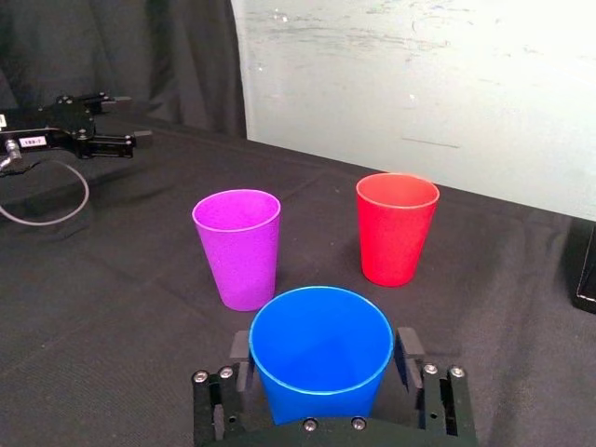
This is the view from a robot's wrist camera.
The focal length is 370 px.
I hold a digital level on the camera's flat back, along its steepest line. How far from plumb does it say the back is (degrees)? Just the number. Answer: 31
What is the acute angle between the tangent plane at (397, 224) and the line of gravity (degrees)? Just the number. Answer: 7
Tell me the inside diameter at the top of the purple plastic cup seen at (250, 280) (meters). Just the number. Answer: 0.060
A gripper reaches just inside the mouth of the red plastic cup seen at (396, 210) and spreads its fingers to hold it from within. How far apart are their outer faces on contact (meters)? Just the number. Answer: 0.061
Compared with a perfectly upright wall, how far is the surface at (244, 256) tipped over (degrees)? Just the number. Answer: 9
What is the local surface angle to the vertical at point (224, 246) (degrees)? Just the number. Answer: 8
